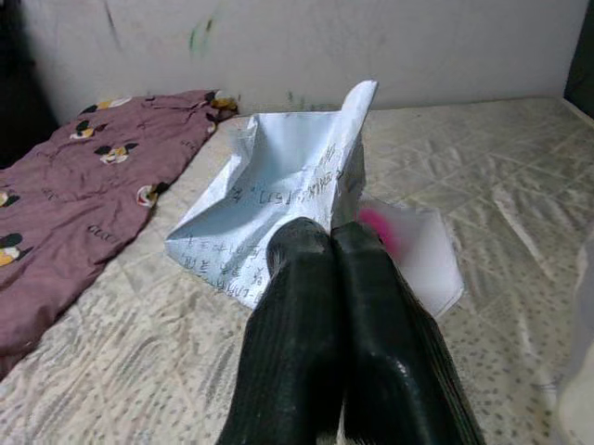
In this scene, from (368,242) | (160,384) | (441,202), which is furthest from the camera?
(441,202)

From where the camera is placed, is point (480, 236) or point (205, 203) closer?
point (205, 203)

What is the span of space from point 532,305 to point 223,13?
1.123 meters

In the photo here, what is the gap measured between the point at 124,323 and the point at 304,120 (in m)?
0.582

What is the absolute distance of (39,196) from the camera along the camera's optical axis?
97.1 cm

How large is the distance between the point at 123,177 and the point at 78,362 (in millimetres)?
554

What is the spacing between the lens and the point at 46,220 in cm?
87.6

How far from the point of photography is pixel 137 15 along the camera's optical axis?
120.0 centimetres

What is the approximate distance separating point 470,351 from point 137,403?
0.436 meters

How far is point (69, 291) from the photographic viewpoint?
67.0cm

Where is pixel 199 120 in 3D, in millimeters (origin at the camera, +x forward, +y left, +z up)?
(1231, 316, 326)

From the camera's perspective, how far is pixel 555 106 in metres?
1.031

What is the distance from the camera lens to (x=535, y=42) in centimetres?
102.5

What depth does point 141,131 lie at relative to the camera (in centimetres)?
120.9

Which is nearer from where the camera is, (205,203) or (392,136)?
(205,203)

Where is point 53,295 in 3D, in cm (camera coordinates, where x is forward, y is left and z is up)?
(65.8, 42.1, -12.8)

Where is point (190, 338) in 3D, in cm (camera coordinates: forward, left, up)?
(56.6, 15.8, -17.5)

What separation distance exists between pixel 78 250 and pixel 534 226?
867 millimetres

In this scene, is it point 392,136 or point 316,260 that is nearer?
point 316,260

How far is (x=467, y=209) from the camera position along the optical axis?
0.736 m

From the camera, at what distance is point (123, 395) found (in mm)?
504

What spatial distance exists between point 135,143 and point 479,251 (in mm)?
992

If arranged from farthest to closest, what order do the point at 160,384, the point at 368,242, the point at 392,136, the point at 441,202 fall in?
the point at 392,136 → the point at 441,202 → the point at 160,384 → the point at 368,242
